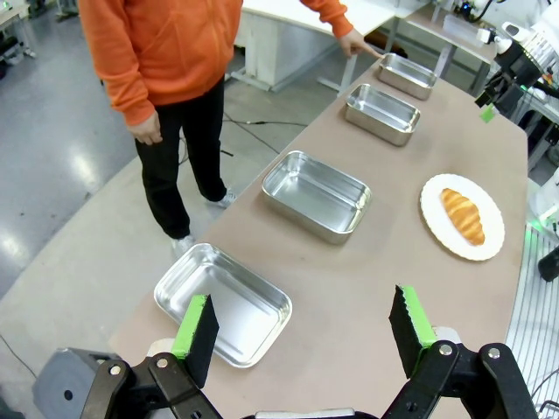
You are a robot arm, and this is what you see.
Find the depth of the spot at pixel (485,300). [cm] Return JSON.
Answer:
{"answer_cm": 51.2}
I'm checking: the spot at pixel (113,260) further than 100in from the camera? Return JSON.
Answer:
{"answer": false}
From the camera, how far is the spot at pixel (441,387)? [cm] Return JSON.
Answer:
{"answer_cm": 7.2}
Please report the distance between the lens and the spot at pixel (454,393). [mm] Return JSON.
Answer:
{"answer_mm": 85}
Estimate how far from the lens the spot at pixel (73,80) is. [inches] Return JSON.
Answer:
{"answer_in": 90.1}
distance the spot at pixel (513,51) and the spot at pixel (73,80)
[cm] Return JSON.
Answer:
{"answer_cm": 309.2}
